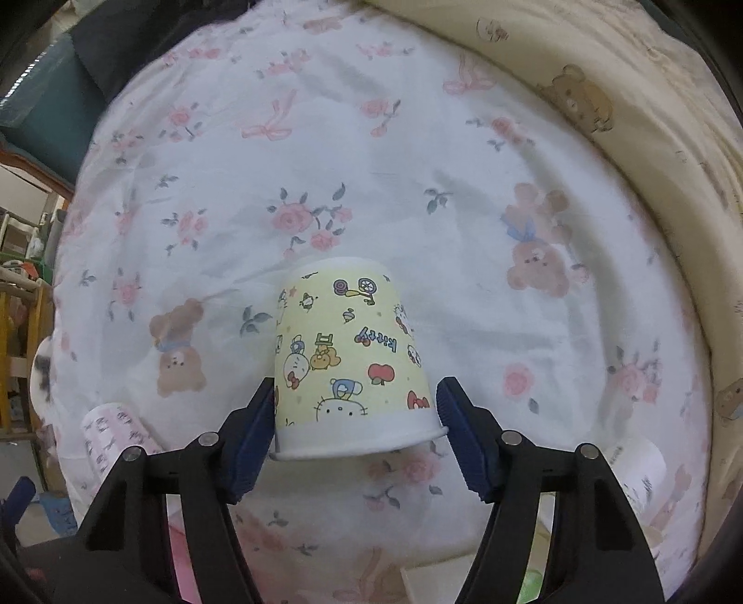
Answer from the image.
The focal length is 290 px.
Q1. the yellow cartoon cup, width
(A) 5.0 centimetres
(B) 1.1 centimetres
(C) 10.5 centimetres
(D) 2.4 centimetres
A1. (A) 5.0 centimetres

